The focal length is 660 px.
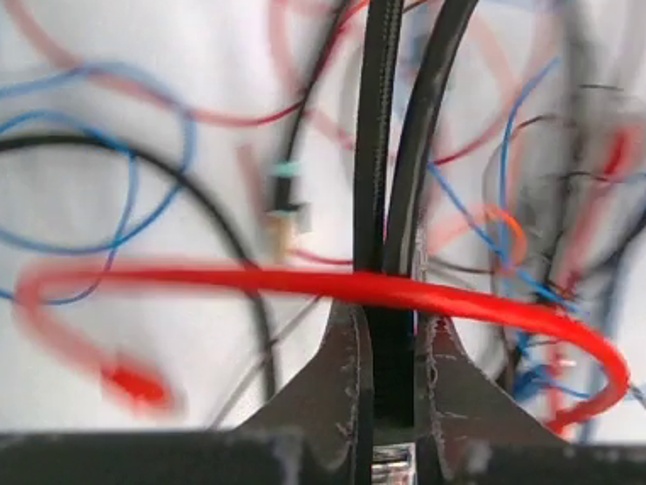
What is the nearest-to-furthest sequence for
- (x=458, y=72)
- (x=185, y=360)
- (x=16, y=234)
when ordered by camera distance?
1. (x=16, y=234)
2. (x=185, y=360)
3. (x=458, y=72)

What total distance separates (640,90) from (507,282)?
13.2cm

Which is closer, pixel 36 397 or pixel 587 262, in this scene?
pixel 36 397

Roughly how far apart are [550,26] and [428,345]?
27.0 cm

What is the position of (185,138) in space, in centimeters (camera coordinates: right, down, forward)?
(-5.6, -4.4, 28.5)

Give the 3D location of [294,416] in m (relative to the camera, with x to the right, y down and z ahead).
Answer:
(-0.003, 0.022, 0.084)

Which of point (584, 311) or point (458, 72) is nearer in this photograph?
point (458, 72)

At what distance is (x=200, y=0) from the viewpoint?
28.2 cm

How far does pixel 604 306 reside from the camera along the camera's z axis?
35.0cm

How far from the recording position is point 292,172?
29.6cm

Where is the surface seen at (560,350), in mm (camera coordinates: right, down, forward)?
(126, 57, 339)

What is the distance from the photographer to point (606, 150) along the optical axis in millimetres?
341

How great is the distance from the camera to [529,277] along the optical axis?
1.094 ft

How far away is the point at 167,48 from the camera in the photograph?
0.919 feet

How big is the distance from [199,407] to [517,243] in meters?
0.17

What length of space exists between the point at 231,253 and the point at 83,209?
0.06 meters

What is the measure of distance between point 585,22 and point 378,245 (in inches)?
10.54

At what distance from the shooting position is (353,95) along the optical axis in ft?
0.99

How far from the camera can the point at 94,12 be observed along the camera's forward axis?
27.2 centimetres

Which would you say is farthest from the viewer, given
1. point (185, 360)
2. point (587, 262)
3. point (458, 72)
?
point (587, 262)

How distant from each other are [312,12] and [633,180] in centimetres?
19.6

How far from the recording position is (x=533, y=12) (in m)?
0.32
